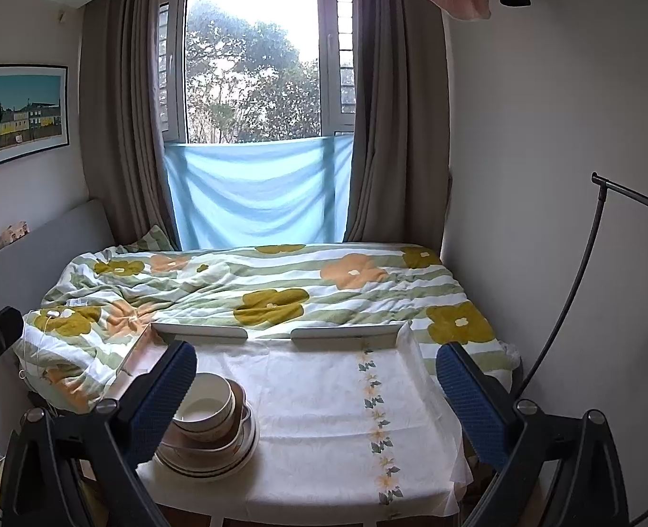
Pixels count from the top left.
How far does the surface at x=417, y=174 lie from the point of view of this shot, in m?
It's 1.522 m away.

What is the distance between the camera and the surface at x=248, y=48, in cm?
136.8 cm.

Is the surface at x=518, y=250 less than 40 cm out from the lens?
No

